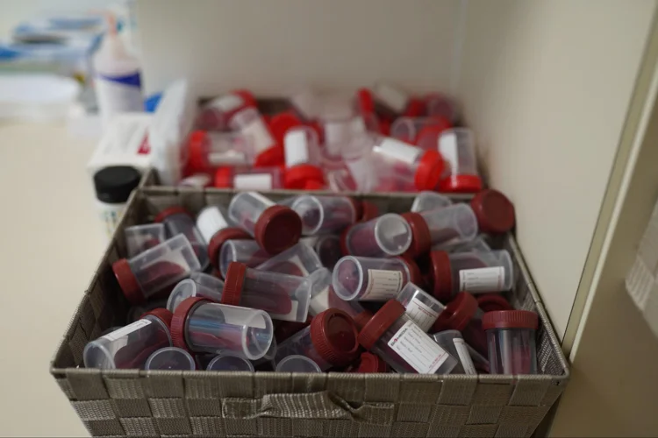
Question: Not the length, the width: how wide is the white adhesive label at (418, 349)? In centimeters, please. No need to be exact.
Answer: 2 centimeters

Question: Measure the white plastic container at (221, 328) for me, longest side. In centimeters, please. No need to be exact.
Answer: I'd put the white plastic container at (221, 328) at 7 centimeters.

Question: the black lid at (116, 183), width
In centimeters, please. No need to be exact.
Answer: Roughly 4 centimeters.

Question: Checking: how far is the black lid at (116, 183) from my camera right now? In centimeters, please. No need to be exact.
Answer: Roughly 77 centimeters.

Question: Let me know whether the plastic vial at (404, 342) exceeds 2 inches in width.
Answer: Nope

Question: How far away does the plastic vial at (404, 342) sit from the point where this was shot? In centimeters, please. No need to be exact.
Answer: The plastic vial at (404, 342) sits about 62 centimeters away.

